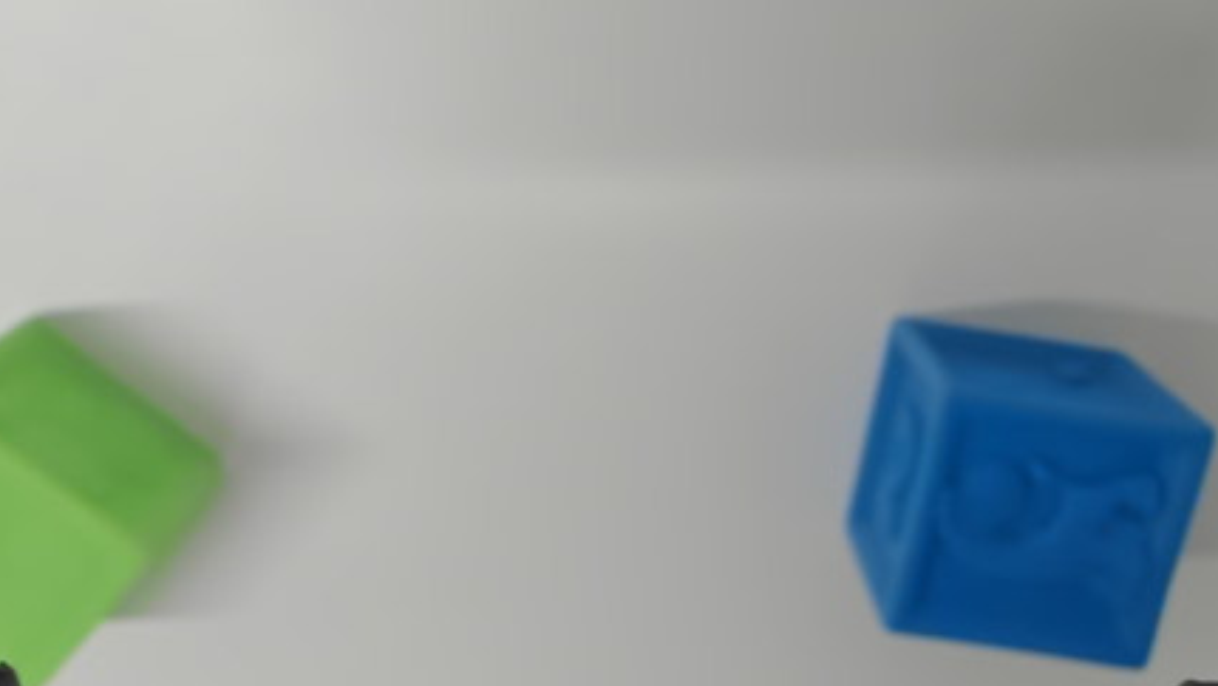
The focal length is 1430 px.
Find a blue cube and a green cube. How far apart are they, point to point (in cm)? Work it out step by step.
Blue cube: at (1029, 486), depth ≈ 28.3 cm
Green cube: at (32, 486), depth ≈ 28.1 cm
Offset in the image plane ≈ 19.5 cm
Depth offset = 28.3 - 28.1 = 0.2 cm
Total distance = √(offset in the image plane² + depth offset²) = √(19.5² + 0.2²) = 19.5 cm
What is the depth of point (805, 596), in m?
0.346
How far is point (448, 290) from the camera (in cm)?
32.4
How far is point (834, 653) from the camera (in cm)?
35.0
